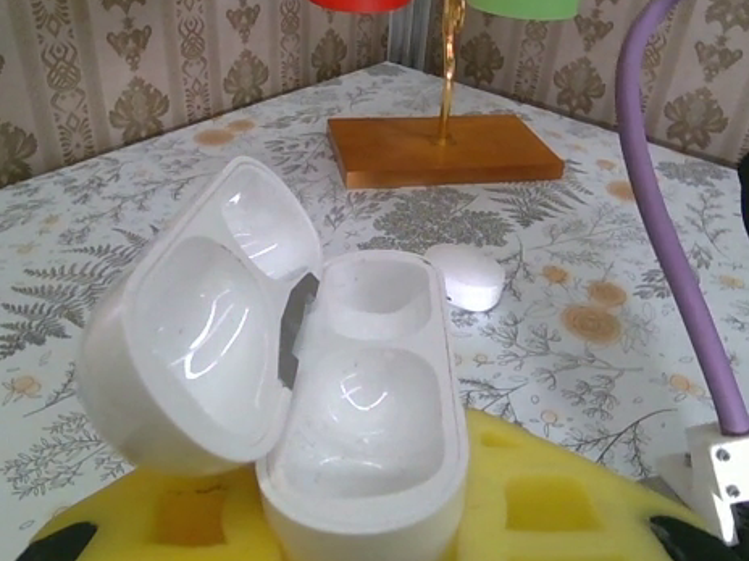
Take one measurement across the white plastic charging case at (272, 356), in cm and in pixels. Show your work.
Actual span ≈ 4.0 cm
Opposite edges: (144, 251), (461, 511)
Span in the image = √((461 − 144)² + (511 − 251)²) = 410 px
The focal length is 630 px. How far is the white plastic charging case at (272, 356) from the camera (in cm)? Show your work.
Distance = focal length × actual span ÷ span in the image = 630 × 4.0 ÷ 410 = 6.1 cm
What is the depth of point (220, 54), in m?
0.686
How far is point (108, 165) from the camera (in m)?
0.582
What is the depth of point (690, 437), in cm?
16.7
